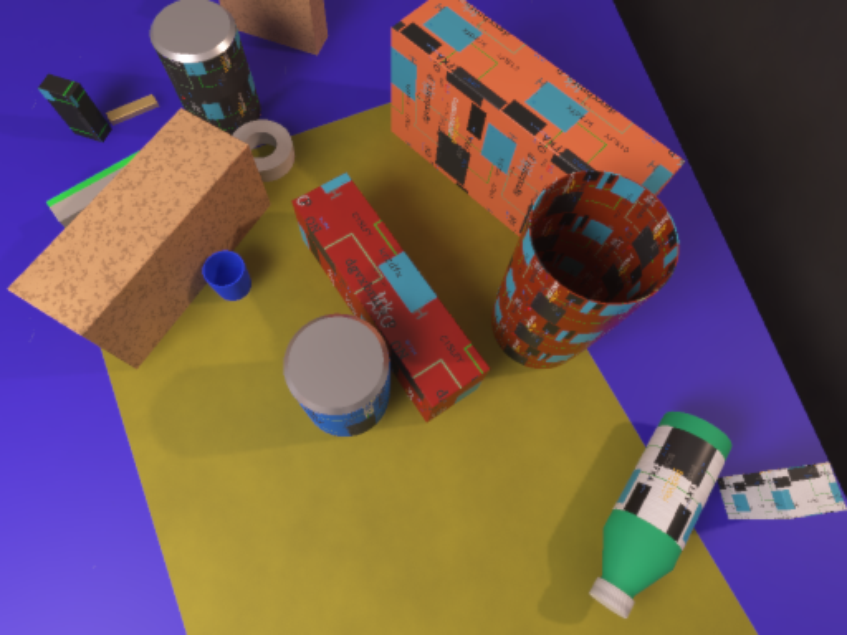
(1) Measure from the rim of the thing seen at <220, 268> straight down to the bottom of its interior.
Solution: 29 mm.
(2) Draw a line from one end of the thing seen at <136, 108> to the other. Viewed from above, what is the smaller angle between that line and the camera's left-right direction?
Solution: 33°.
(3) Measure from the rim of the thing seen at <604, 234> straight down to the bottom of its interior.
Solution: 166 mm.
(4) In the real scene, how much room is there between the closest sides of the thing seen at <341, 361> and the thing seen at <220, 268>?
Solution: 97 mm.
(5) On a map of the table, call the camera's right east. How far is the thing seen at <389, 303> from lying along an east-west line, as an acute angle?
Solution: 56°.
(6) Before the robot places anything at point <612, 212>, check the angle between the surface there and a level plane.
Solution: 90°.
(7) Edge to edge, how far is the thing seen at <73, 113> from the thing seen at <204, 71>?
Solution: 79 mm.
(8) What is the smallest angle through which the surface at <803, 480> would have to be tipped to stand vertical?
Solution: 90°.
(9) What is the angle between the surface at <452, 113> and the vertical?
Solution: 0°.
